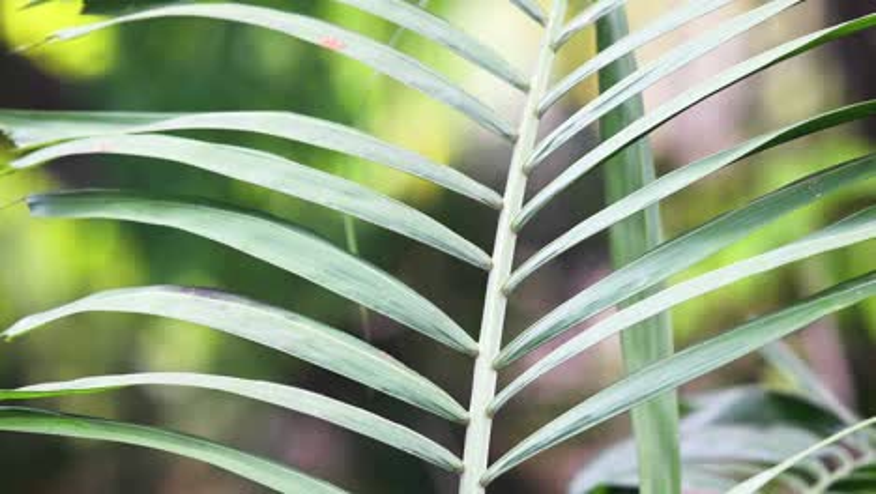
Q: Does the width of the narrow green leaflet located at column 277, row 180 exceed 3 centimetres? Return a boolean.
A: False
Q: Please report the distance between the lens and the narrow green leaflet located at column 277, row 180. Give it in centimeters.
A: 84
